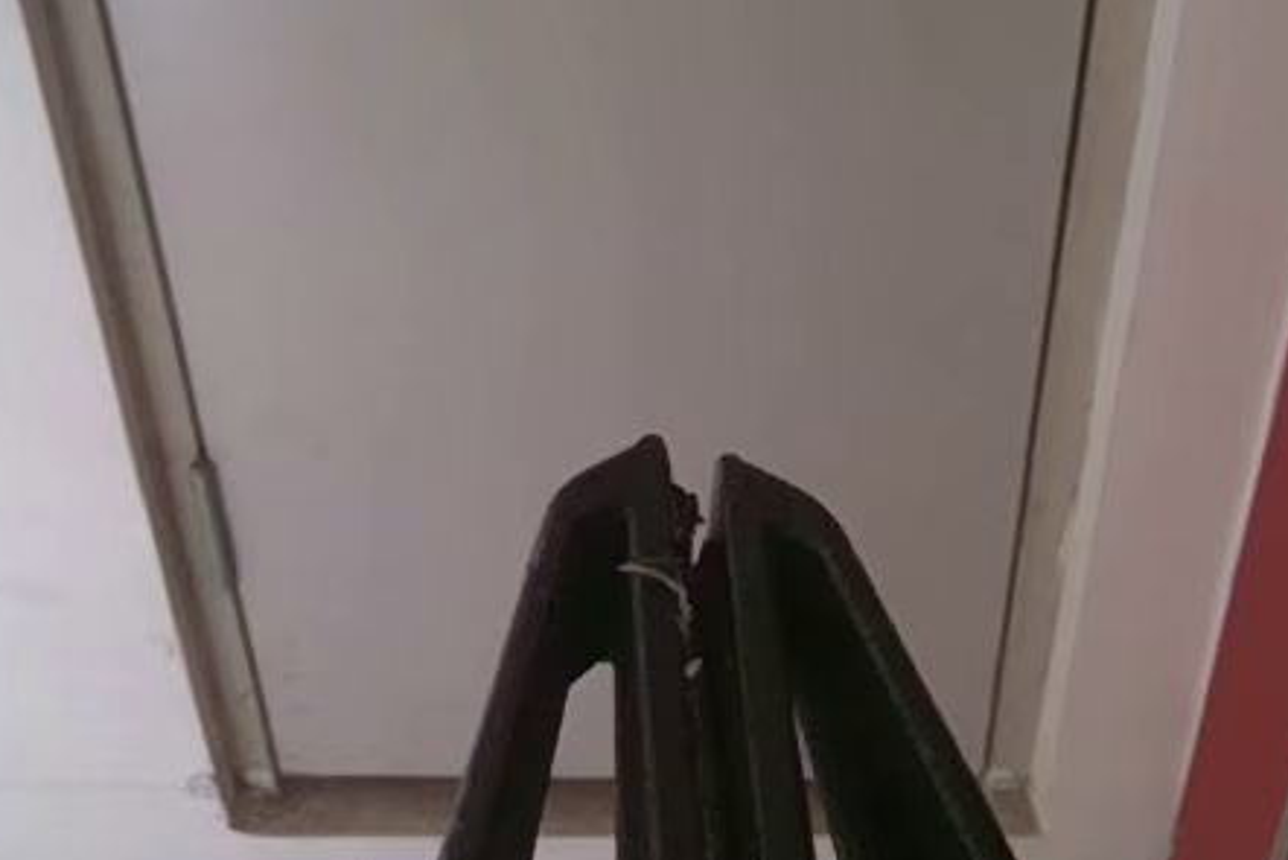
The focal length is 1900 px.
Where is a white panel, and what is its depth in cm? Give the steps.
Pixel: (572, 115)
Edges: (141, 151), (1067, 151)
Apparent span = 1067 - 141 = 926 px
Physical span ≈ 49.6 cm
Depth = focal length · physical span / apparent span = 1900 · 49.6 / 926 = 101.8 cm
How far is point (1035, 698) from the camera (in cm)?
126.0
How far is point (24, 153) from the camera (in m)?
1.00
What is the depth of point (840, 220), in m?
1.03
